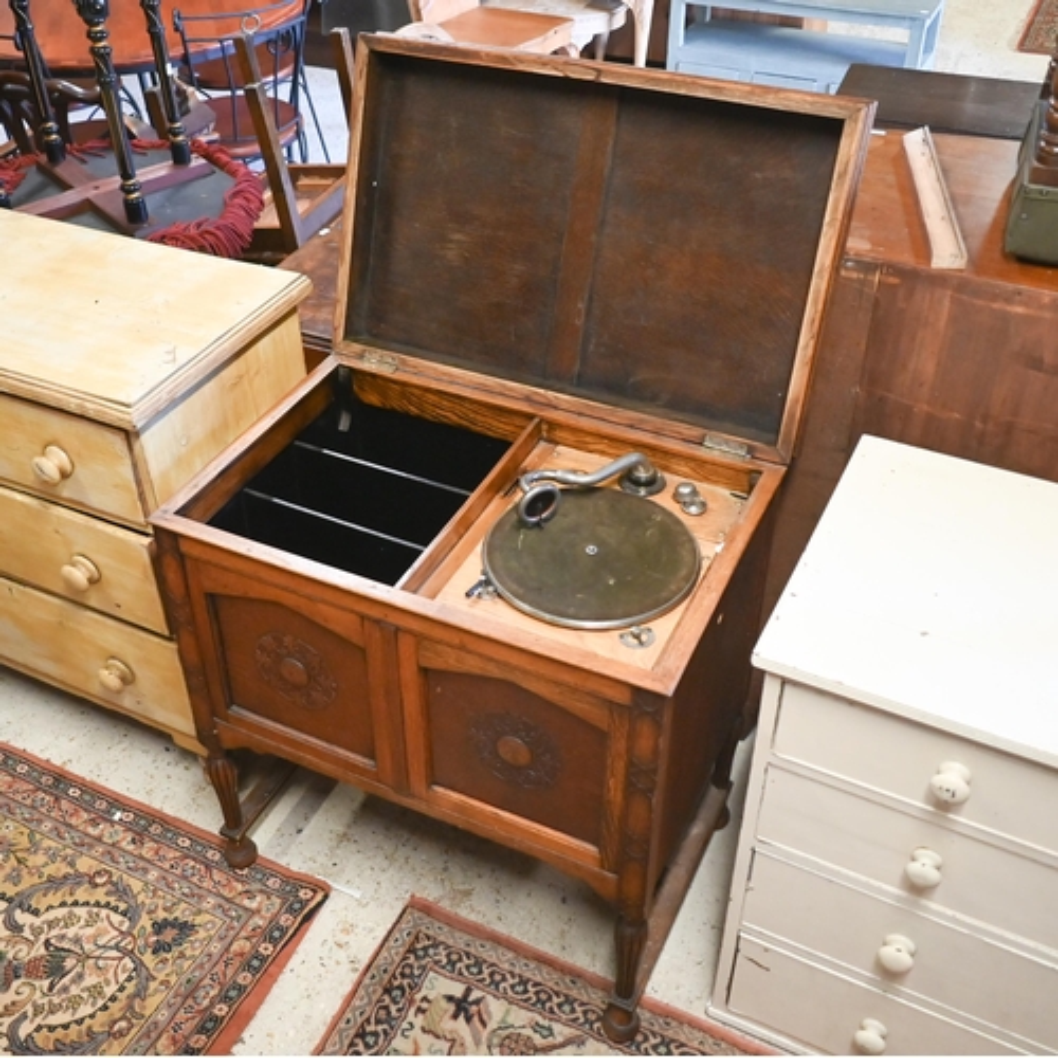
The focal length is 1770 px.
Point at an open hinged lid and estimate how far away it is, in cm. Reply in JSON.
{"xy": [597, 231], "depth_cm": 264.6}
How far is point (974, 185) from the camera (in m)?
2.77
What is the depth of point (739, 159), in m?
2.52
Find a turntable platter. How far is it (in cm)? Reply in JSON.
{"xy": [593, 561], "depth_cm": 251.7}
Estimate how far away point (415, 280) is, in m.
2.79
